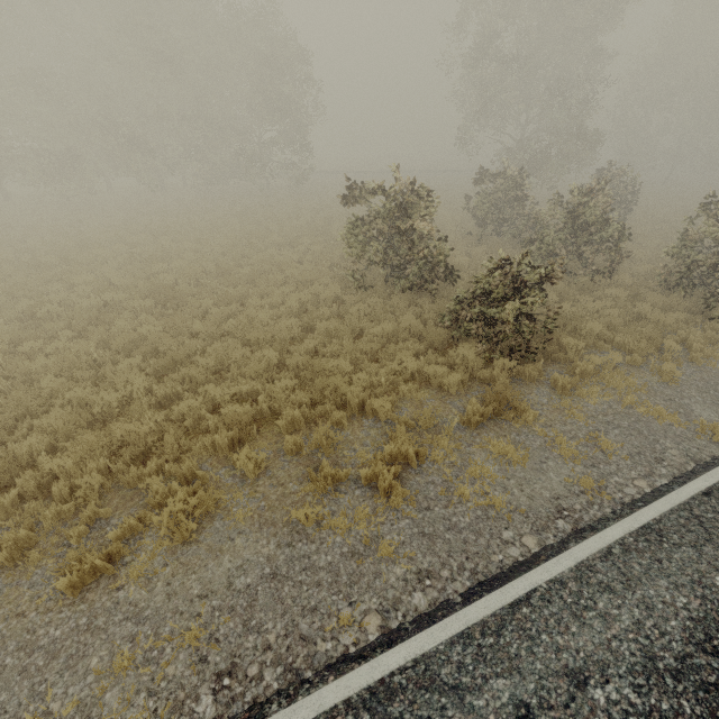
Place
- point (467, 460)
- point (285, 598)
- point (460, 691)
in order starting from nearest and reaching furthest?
point (460, 691), point (285, 598), point (467, 460)

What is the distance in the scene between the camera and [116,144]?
80.7 ft

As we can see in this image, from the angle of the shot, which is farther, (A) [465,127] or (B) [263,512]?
(A) [465,127]

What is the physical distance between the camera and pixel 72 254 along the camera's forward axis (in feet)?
46.4

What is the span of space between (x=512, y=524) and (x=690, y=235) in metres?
11.1

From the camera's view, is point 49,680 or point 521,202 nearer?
point 49,680

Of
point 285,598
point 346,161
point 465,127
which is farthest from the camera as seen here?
point 346,161

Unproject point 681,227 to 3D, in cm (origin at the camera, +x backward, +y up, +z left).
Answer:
(-2106, 773, -1886)

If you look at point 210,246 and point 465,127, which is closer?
point 210,246

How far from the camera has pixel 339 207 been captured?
23781 mm

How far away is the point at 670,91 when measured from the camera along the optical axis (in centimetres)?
3334

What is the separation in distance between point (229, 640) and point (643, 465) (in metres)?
6.58

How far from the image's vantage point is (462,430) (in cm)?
665

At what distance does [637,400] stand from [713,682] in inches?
198

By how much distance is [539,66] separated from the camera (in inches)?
992

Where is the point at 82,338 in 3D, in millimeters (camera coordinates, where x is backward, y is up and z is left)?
(-8906, 515, 6861)

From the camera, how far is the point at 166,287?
10953mm

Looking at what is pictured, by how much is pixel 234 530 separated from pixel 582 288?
12871mm

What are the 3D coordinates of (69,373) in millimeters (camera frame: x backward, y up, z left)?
(-7719, -302, 6235)

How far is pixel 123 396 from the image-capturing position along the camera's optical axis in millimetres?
7266

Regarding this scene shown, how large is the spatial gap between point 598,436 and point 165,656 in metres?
7.17

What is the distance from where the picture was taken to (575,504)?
533cm
